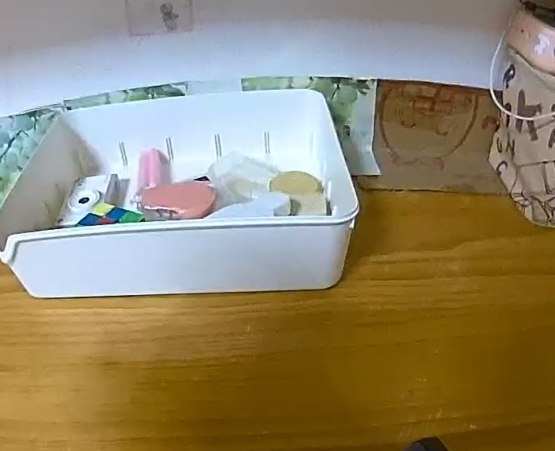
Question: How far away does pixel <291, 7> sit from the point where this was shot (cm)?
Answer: 49

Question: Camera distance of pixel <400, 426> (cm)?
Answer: 32

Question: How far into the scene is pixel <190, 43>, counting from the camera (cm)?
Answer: 51

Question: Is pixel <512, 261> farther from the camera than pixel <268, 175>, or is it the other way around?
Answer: pixel <268, 175>

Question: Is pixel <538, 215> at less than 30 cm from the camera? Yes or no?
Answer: No.

